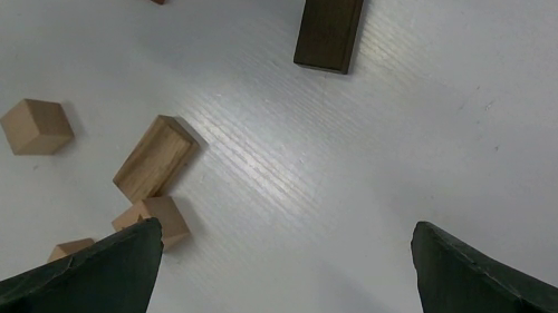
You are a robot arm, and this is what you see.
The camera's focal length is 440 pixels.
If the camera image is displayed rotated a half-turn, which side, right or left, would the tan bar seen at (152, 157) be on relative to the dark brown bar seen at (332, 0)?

Right.

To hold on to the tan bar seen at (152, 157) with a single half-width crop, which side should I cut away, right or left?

Right.

